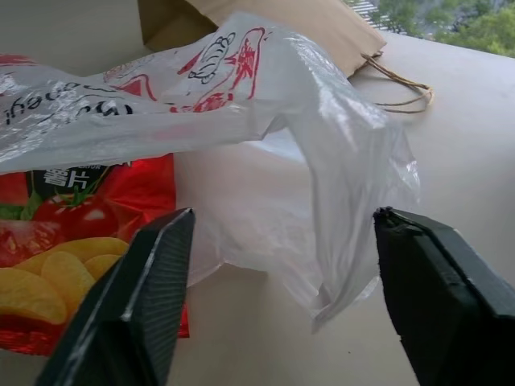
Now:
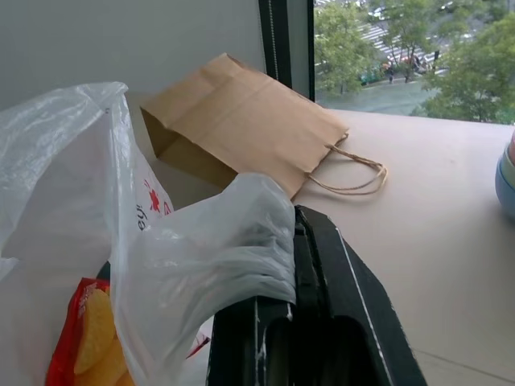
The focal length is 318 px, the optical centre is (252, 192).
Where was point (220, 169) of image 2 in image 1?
hidden
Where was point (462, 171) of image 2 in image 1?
out of view
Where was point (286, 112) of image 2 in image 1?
[318, 6]
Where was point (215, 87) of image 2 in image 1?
out of view
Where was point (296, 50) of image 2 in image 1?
out of view
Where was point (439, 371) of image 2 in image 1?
out of view
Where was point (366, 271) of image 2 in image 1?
on the gripper
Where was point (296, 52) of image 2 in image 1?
out of view
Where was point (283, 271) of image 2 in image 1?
moved
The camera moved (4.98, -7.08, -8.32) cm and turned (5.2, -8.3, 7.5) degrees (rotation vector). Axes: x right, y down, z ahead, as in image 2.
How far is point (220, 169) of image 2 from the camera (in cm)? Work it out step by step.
In image 1: hidden, so can't triangulate
Estimated depth ≈ 40.1 cm
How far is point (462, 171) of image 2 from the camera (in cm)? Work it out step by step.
In image 1: out of view, so can't triangulate
Estimated depth ≈ 36.1 cm
